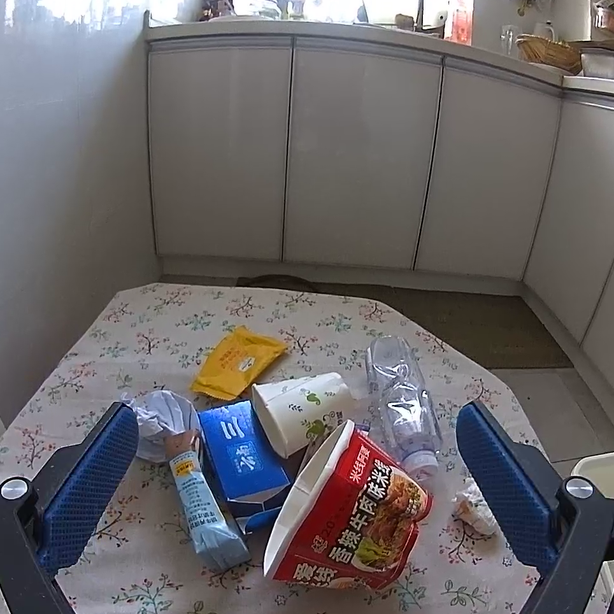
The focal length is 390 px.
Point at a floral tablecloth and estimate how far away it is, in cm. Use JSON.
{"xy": [147, 590], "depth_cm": 22.9}
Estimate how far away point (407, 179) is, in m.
1.028
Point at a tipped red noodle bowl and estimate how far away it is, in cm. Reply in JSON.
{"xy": [351, 513], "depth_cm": 22.1}
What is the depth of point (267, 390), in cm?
35.9
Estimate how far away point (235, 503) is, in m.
0.282
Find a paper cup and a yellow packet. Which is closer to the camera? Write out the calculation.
Paper cup: pixel (303, 402), depth: about 34.6 cm
Yellow packet: pixel (239, 360), depth: about 46.4 cm
Comparison: 34.6 < 46.4
Closer: paper cup
